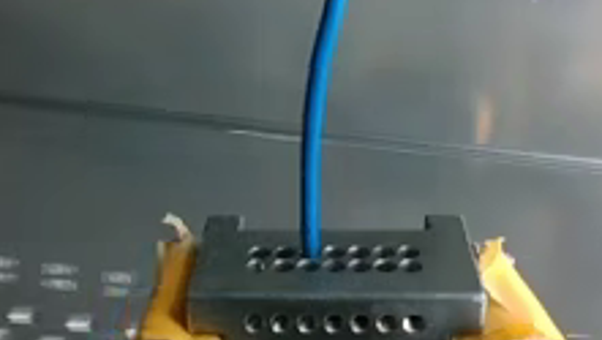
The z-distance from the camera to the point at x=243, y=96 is 9.5 inches.
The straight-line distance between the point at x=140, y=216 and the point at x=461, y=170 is 3.9 inches.
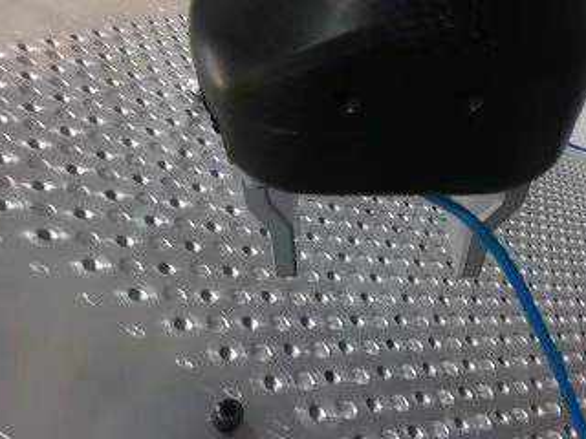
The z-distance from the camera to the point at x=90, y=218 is 9.2 inches.
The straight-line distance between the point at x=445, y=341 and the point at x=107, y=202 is 6.9 inches.
